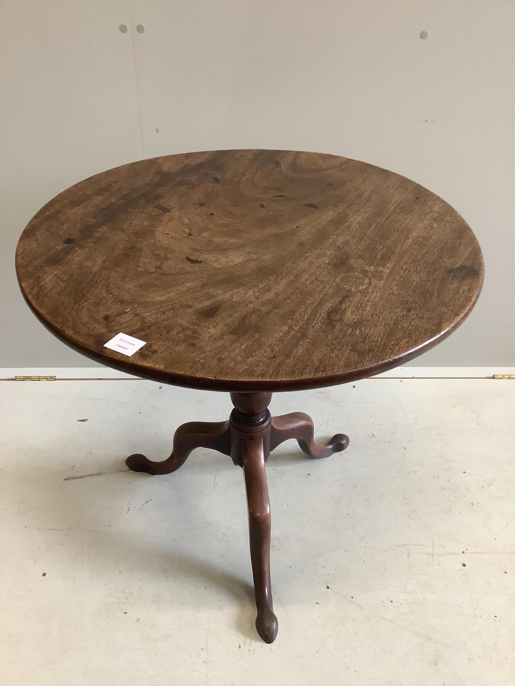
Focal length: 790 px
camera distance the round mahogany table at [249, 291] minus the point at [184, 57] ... -0.5 m
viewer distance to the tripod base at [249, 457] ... 1.6 m
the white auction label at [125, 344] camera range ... 1.2 m
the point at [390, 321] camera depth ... 1.2 m
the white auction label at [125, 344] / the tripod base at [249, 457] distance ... 0.6 m
